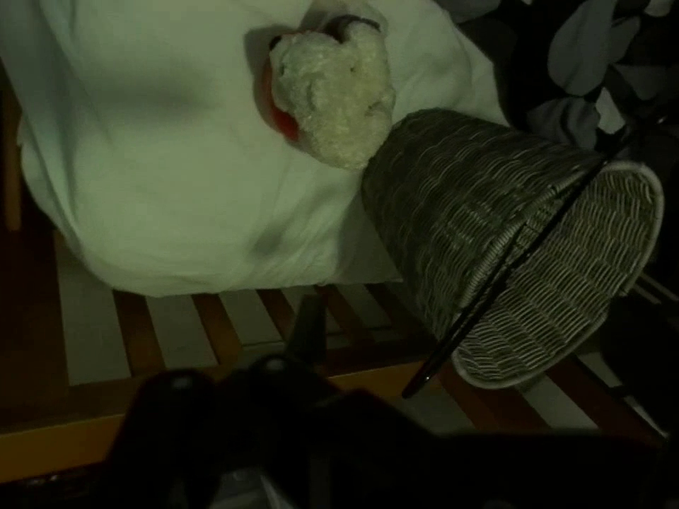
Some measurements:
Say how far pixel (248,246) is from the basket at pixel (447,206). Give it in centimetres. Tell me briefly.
Straight-line distance, pixel (248,246) to the basket at pixel (447,206): 27.9 centimeters.

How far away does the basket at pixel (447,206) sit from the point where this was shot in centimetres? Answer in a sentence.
From the look of it, the basket at pixel (447,206) is 52.1 centimeters from the camera.

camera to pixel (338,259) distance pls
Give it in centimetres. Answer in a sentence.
Relative to the camera, pixel (338,259) sits at a depth of 76.3 centimeters.

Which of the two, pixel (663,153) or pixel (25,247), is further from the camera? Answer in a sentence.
Of pixel (663,153) and pixel (25,247), the one farther from the camera is pixel (663,153).

